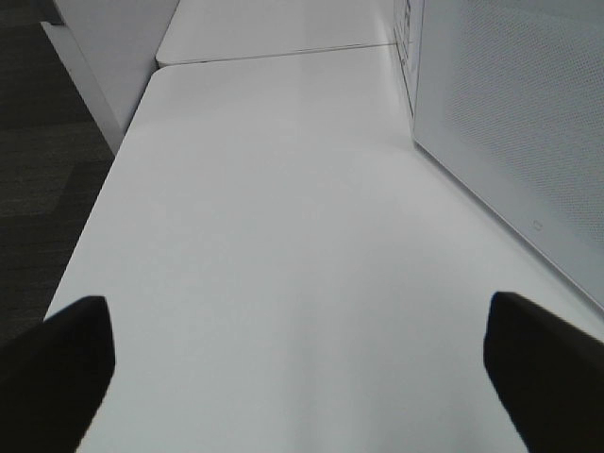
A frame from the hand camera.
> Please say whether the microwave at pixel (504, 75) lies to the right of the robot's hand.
Yes.
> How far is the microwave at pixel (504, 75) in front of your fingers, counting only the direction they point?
26.9 centimeters.
